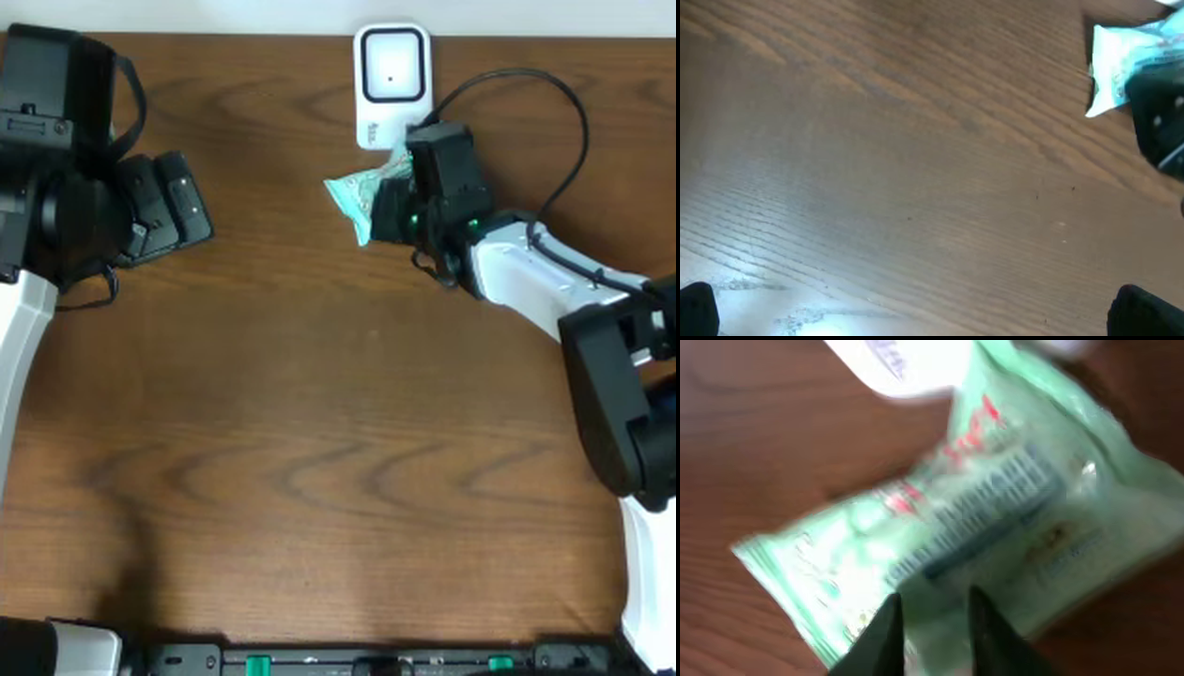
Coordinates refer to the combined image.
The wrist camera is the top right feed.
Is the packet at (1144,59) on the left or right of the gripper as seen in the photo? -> right
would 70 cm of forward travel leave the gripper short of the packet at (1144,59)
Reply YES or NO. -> NO
